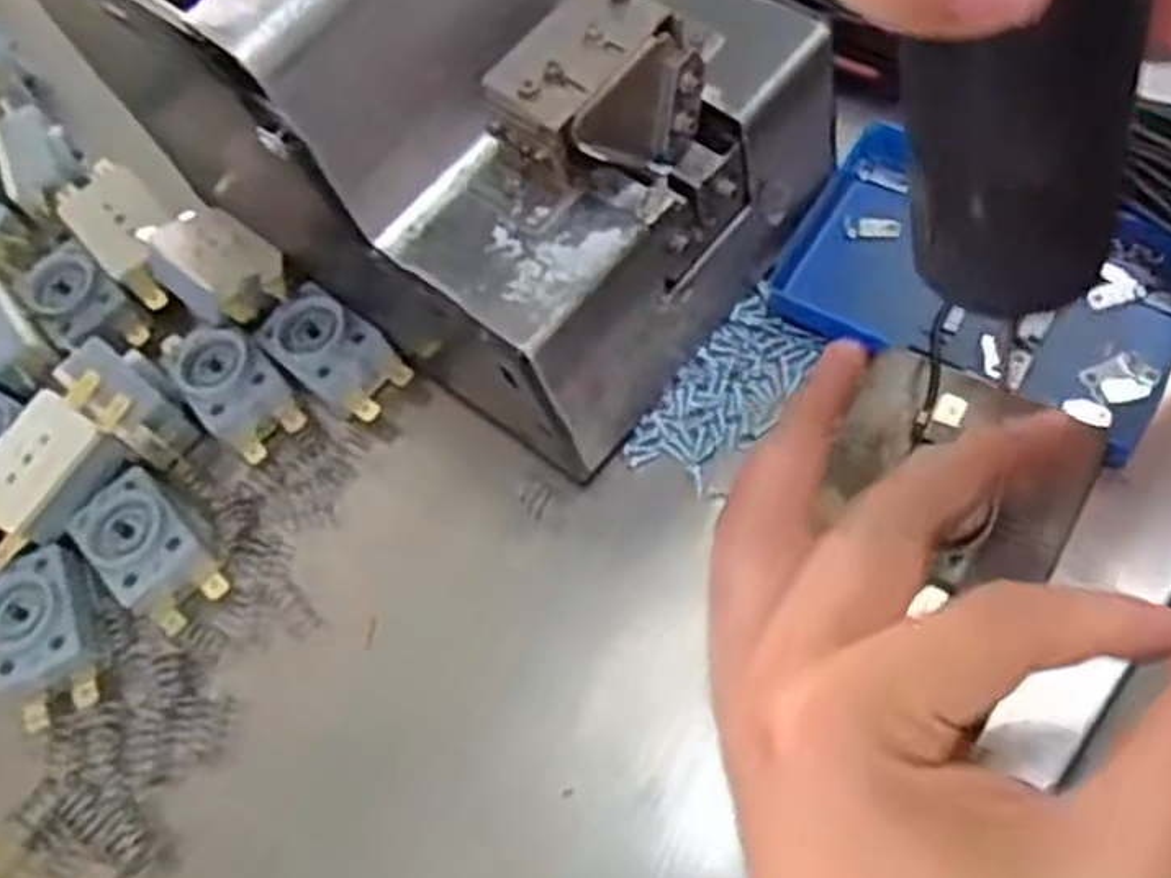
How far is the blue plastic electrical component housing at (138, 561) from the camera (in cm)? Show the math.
Opposite edges: (117, 475), (217, 600)
Physical span ≈ 4.6 cm
Span in pixels = √((217 − 117)² + (600 − 475)²) = 160 px
Focal length ≈ 1170 px
Distance from the camera = focal length × physical span / span in pixels = 1170 × 4.6 / 160 = 33.6 cm
